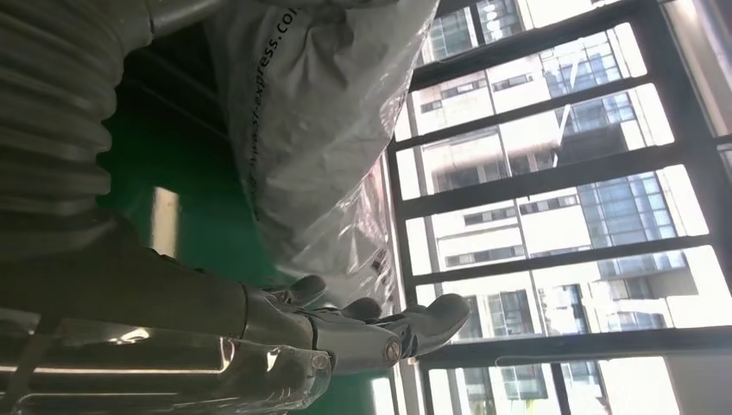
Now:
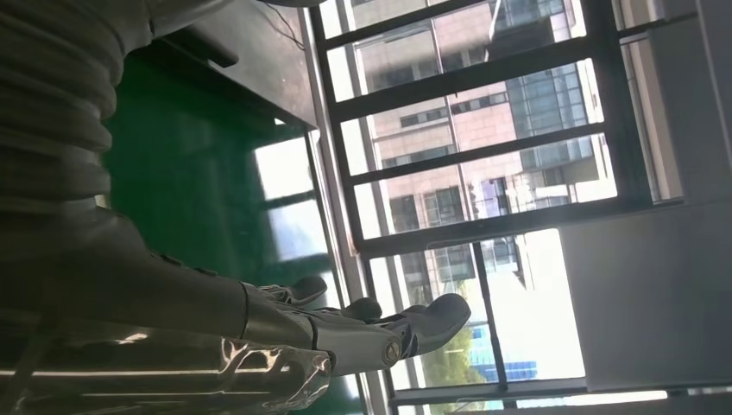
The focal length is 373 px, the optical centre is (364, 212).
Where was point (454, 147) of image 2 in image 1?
[521, 248]
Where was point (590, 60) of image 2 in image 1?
[681, 166]
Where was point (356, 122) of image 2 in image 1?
[421, 220]
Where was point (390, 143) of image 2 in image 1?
[454, 242]
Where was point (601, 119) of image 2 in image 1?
[697, 229]
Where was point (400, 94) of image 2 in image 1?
[467, 195]
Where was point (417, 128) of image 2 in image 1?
[483, 228]
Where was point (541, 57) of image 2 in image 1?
[618, 162]
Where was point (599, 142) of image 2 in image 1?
[700, 255]
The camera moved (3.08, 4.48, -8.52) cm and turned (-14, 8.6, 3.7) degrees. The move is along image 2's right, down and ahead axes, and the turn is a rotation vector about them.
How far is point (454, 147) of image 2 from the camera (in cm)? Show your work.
In image 1: (521, 248)
Lens distortion: small
Corrected for the turn = (521, 248) rotated by (14, -8.6, -3.7) degrees = (458, 149)
Parallax in x = 458 - 454 = 4 px, too small to triangulate
Estimated depth ~ 311.3 cm
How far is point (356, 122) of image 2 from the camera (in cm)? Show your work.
In image 1: (421, 220)
Lens distortion: small
Corrected for the turn = (421, 220) rotated by (14, -8.6, -3.7) degrees = (362, 126)
Parallax in x = 362 - 356 = 6 px, too small to triangulate
Estimated depth ~ 340.2 cm
